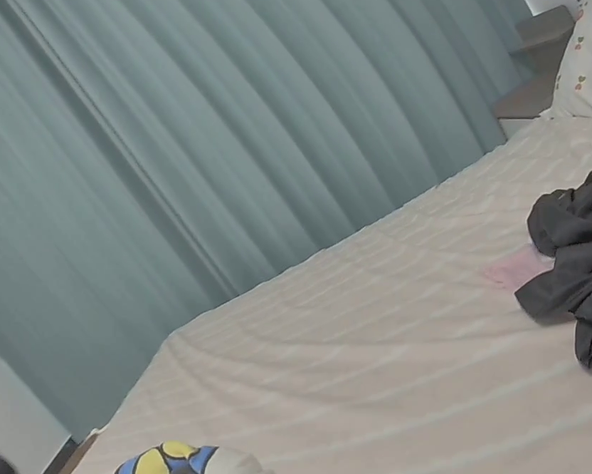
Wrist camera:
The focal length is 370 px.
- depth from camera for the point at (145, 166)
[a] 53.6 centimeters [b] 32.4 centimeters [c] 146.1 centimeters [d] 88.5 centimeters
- [c] 146.1 centimeters
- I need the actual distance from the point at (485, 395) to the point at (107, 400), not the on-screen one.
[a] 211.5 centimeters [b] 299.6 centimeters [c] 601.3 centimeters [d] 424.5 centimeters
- [a] 211.5 centimeters
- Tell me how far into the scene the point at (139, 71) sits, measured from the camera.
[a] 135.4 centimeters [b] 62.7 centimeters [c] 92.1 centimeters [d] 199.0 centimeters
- [a] 135.4 centimeters
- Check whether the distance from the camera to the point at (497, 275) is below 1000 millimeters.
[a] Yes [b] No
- [a] Yes
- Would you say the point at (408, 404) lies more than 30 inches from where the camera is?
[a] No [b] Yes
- [a] No
